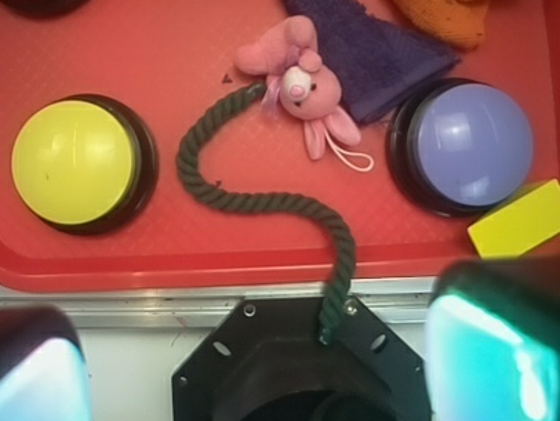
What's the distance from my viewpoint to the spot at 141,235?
284 mm
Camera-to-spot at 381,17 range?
290 mm
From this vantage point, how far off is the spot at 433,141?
262 mm
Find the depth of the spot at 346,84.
276 mm
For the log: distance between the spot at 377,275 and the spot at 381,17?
167 mm
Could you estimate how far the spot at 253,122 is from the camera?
285 mm
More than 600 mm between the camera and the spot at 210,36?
no
